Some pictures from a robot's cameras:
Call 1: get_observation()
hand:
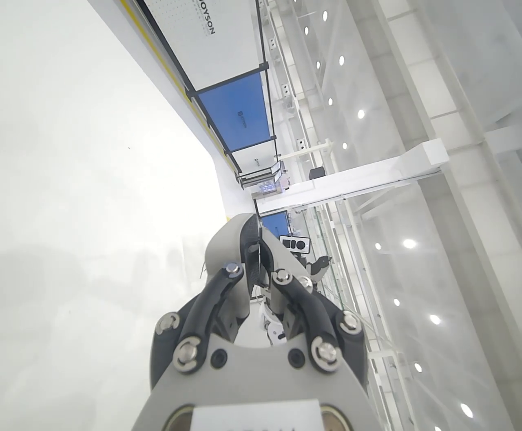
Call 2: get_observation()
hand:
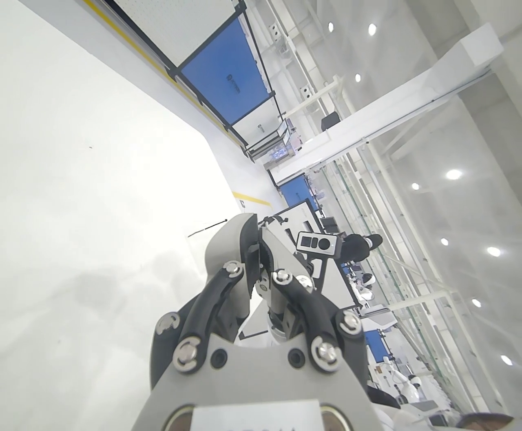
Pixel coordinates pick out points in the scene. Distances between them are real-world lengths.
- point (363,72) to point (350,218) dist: 2.791 metres
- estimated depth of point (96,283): 0.194 metres
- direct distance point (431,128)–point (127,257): 3.801 metres
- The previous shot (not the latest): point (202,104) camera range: 2.201 metres
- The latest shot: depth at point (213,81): 2.147 metres
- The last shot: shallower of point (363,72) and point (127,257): point (127,257)
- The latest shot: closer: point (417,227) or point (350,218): point (417,227)
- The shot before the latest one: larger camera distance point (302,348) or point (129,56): point (129,56)
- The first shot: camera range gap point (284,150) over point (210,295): 4.231 metres
